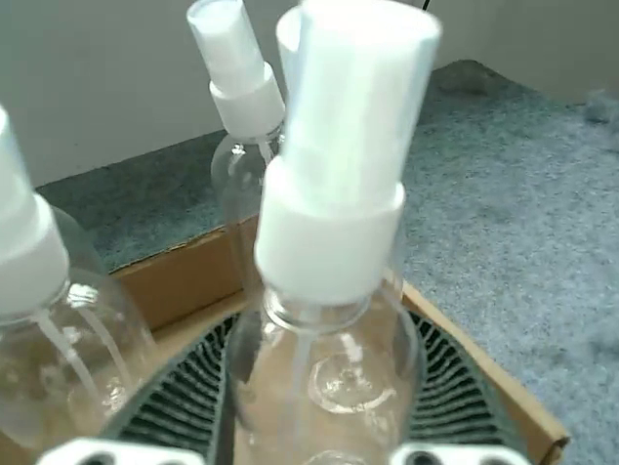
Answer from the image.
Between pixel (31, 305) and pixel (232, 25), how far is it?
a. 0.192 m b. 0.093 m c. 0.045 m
b.
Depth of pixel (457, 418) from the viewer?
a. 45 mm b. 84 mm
b.
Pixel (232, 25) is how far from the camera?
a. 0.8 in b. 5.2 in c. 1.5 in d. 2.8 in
b.
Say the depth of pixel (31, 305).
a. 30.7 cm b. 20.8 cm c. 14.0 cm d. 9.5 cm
d.
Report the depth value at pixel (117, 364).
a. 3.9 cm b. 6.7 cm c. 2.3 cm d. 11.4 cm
d.
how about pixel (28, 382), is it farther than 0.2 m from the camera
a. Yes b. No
b.
